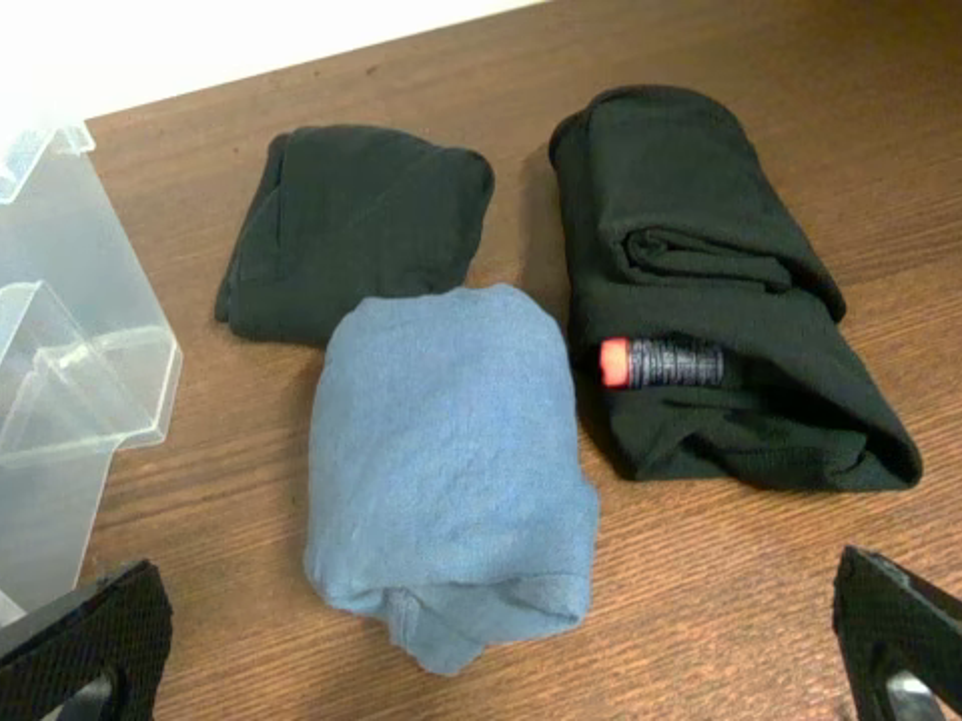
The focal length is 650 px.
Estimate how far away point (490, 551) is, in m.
0.180
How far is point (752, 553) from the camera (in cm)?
22.8
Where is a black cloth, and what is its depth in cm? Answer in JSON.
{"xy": [696, 267], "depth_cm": 25.8}
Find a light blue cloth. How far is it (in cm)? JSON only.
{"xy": [451, 517], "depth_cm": 18.4}
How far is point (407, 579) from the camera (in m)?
0.185
